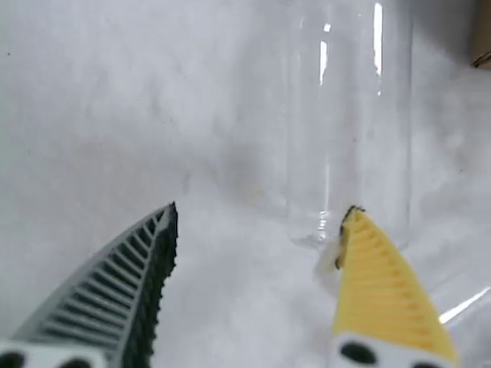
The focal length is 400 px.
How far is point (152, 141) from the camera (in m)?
0.17
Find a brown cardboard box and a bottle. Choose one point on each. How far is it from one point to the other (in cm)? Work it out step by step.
Brown cardboard box: at (482, 31), depth ≈ 15.6 cm
Bottle: at (350, 29), depth ≈ 16.8 cm
Offset in the image plane ≈ 4.8 cm
Depth offset = 16.8 − 15.6 = 1.2 cm
Distance = √(offset in the image plane² + depth offset²) = √(4.8² + 1.2²) = 4.9 cm
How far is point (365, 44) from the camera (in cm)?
16.7
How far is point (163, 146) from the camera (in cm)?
16.8
